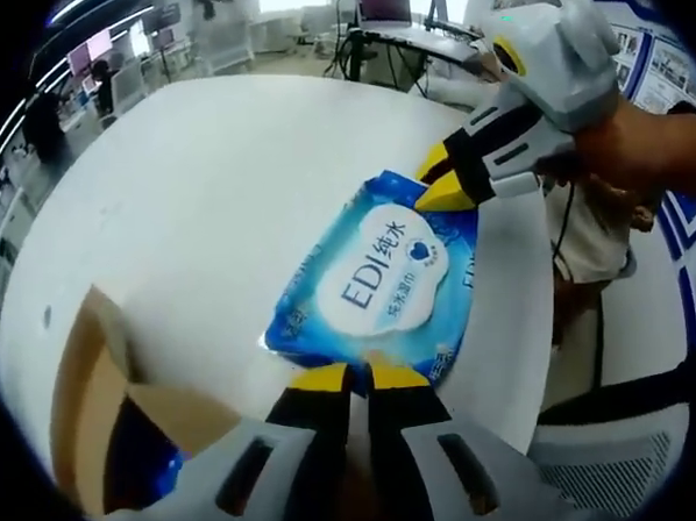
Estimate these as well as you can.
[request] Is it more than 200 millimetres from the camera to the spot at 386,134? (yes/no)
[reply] Yes.
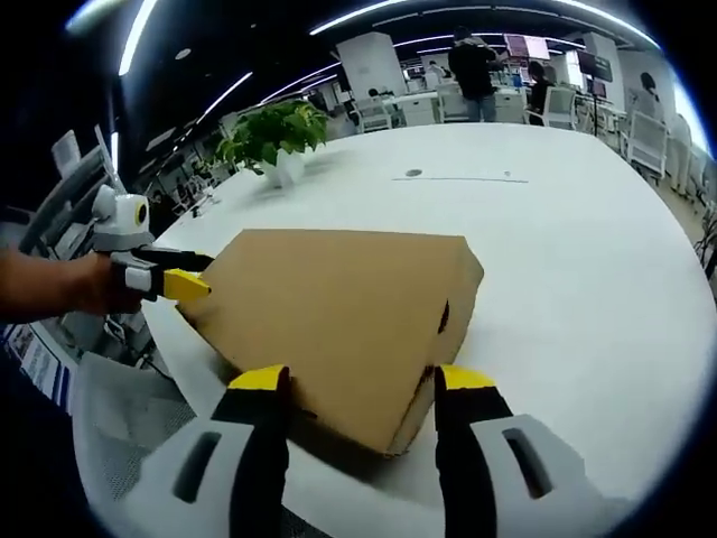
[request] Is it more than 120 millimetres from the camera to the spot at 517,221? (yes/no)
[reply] Yes.
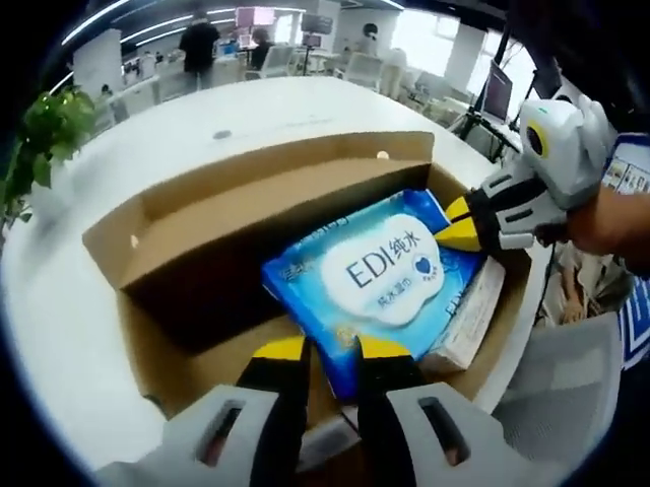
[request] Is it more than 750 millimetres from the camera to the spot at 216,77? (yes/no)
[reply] Yes.
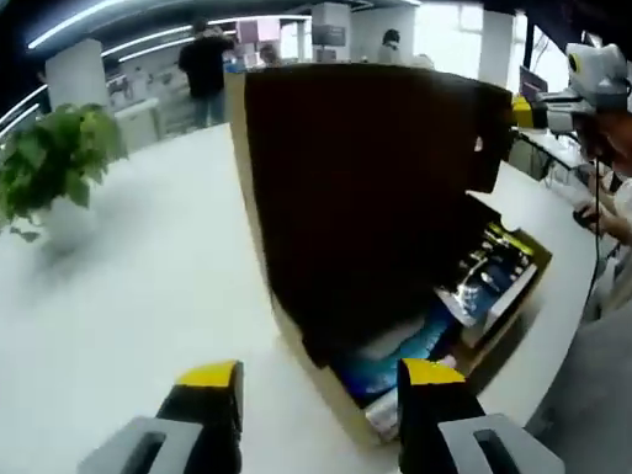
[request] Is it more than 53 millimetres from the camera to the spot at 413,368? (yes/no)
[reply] Yes.
